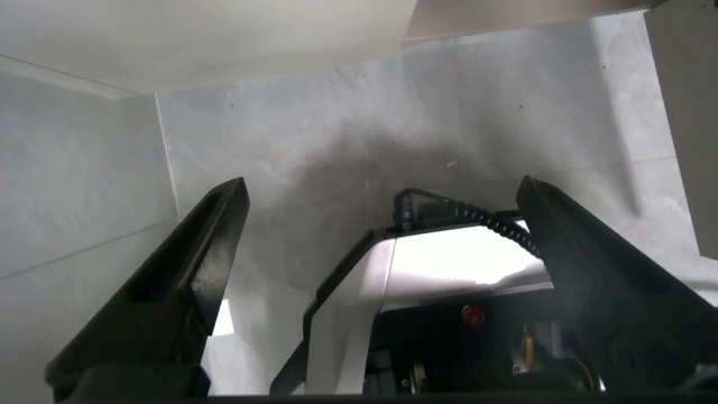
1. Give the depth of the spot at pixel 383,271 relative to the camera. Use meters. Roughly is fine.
The spot at pixel 383,271 appears at a camera distance of 0.48m.
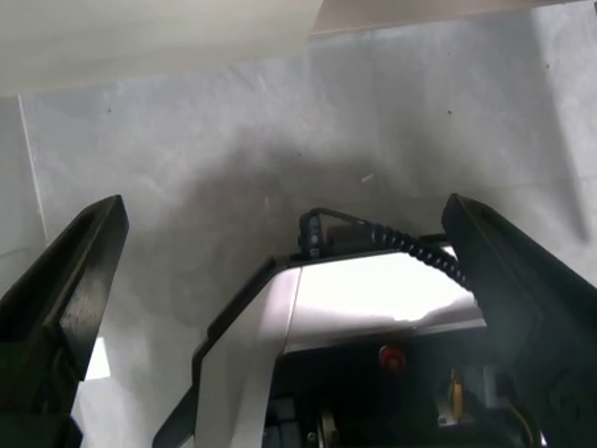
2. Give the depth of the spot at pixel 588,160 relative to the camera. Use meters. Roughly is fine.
The spot at pixel 588,160 appears at a camera distance of 0.74m.
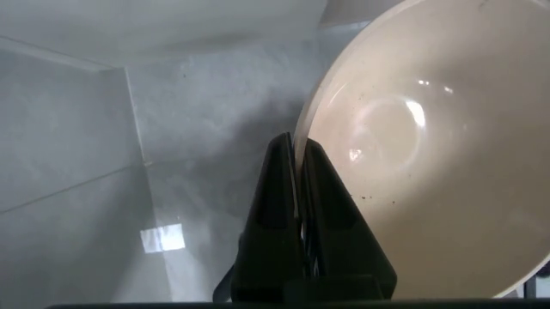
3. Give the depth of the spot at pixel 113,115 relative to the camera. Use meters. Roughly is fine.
The spot at pixel 113,115 appears at a camera distance of 0.61m.
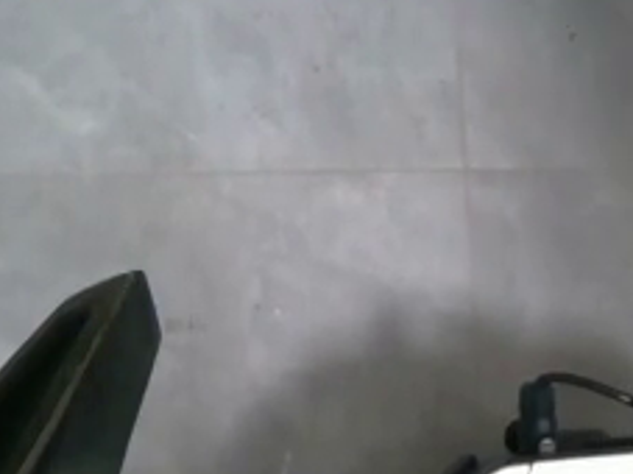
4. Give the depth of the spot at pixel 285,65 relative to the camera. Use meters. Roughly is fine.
The spot at pixel 285,65 appears at a camera distance of 0.86m.
